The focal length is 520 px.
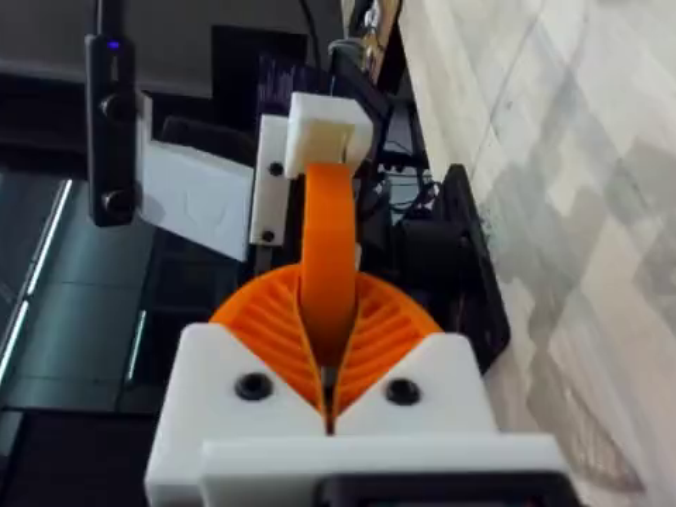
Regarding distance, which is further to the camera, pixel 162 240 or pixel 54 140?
pixel 162 240

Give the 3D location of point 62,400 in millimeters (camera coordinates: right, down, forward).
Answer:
(-1681, 900, 3088)

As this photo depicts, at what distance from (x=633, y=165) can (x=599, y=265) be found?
0.186ft

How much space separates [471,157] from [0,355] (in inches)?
125.83

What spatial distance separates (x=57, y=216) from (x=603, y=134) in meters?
3.69

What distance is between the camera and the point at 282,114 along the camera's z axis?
47.27 inches

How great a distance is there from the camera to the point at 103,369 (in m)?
3.29

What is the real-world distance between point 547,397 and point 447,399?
0.23 m

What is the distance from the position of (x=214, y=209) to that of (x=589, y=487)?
0.872ft

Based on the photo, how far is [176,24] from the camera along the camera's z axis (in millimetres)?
2903

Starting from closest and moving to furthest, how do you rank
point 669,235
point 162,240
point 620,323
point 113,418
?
point 669,235, point 620,323, point 113,418, point 162,240

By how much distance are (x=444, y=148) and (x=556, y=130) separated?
0.708ft

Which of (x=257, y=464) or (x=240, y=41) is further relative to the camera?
(x=240, y=41)

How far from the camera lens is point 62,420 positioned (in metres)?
1.67

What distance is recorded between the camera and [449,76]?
566 millimetres

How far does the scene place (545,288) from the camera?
34.6cm

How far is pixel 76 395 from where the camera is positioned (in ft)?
10.31

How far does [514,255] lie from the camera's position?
1.281 ft

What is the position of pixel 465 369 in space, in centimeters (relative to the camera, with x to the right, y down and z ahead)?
(3.5, 3.2, 14.2)

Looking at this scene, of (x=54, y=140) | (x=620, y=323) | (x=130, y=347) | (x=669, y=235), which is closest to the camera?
(x=669, y=235)

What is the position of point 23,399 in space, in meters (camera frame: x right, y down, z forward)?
(-1.877, 0.871, 3.007)

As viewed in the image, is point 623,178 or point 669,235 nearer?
point 669,235

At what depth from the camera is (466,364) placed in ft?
0.48
